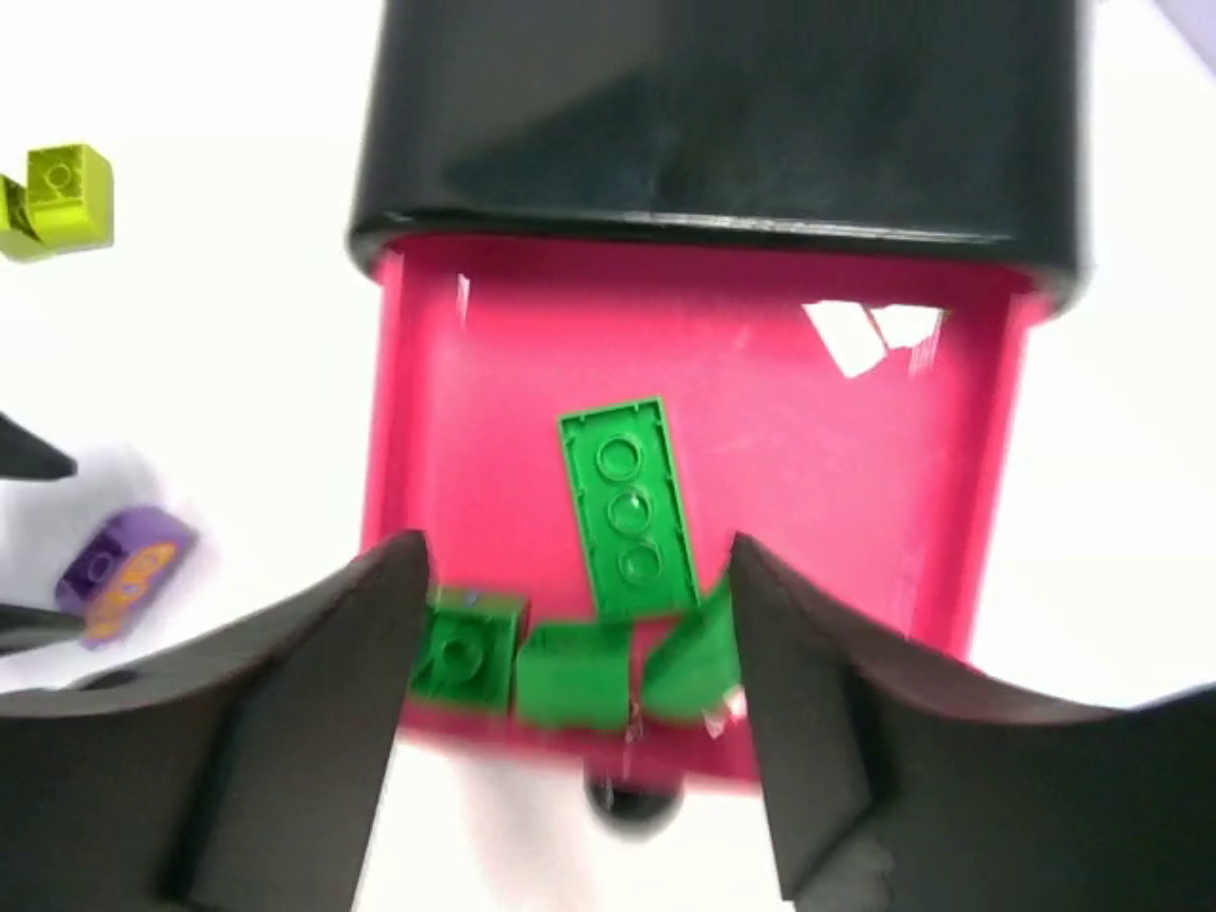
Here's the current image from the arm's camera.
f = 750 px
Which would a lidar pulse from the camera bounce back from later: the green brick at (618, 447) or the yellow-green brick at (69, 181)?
the yellow-green brick
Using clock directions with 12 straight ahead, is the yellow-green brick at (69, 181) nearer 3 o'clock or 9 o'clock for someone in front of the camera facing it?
3 o'clock
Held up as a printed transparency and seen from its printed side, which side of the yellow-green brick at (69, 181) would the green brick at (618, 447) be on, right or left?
right
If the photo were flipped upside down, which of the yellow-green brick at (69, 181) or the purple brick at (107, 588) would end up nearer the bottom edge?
the yellow-green brick
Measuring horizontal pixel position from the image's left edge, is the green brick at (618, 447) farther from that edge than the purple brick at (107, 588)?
yes
